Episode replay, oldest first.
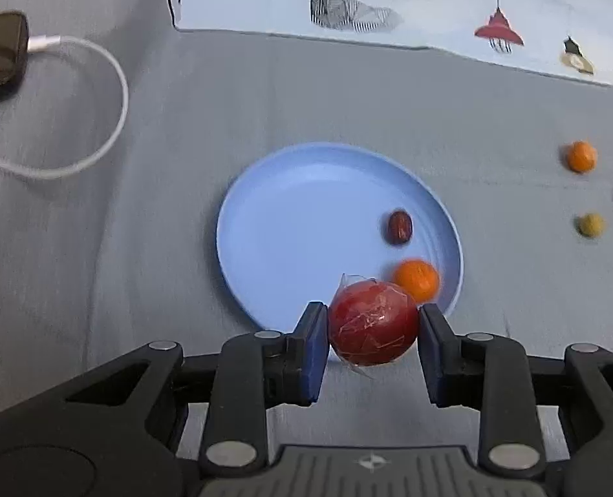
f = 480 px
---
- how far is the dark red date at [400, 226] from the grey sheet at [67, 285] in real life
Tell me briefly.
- Looks like 26.0 cm.
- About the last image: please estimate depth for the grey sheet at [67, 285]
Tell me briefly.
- 28.3 cm, roughly.
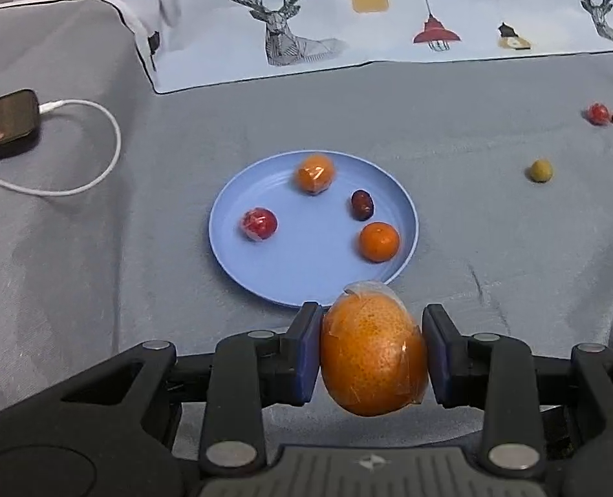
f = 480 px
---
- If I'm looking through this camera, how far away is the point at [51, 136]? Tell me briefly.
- 35.7 cm.
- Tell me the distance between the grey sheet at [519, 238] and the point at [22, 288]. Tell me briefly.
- Somewhere around 43.7 cm.
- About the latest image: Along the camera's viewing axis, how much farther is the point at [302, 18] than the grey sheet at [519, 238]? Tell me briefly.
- 24.1 cm, approximately.
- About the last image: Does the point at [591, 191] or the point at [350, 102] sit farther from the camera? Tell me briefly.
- I'd go with the point at [350, 102].
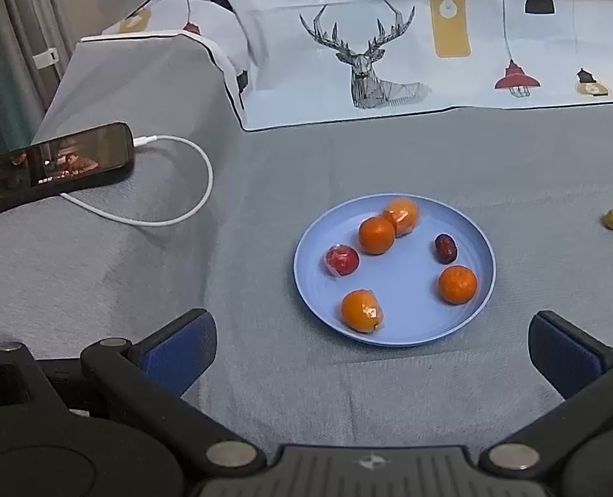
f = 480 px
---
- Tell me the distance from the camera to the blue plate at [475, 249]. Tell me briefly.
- Around 47.1 cm.
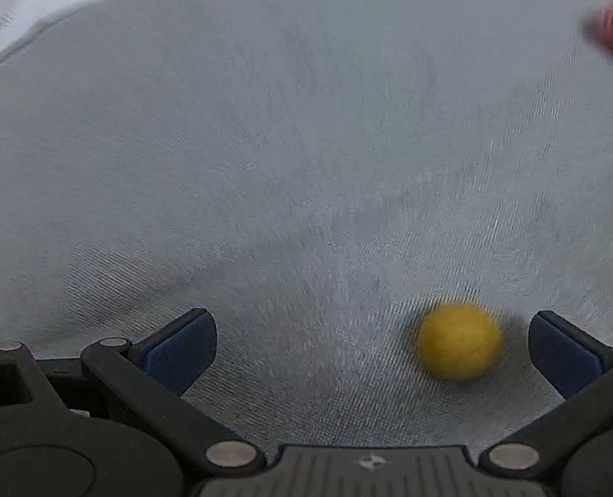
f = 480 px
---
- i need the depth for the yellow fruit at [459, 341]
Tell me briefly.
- 13.4 cm, roughly.
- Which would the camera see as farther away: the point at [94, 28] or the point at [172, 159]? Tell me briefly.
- It would be the point at [94, 28].
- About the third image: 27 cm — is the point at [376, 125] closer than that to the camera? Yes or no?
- no
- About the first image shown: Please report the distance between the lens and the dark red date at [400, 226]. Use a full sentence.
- The camera is 39.2 cm from the dark red date at [400, 226].
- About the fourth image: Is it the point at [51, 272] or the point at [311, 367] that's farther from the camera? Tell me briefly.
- That's the point at [51, 272].
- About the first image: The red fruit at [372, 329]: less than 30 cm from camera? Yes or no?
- yes
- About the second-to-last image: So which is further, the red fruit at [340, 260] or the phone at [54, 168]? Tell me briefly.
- The red fruit sits farther back.
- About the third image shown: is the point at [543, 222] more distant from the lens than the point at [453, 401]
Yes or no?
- yes
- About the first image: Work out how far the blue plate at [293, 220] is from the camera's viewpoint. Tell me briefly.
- It's about 39.5 cm away.
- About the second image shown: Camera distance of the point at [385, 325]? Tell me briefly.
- Somewhere near 12.5 cm.
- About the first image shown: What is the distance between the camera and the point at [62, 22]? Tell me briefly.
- That's 28.1 cm.
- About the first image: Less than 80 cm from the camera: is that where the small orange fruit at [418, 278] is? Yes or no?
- yes
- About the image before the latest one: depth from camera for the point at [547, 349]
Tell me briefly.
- The depth is 11.8 cm.
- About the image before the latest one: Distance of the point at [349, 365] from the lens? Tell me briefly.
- The point at [349, 365] sits about 41.4 cm away.
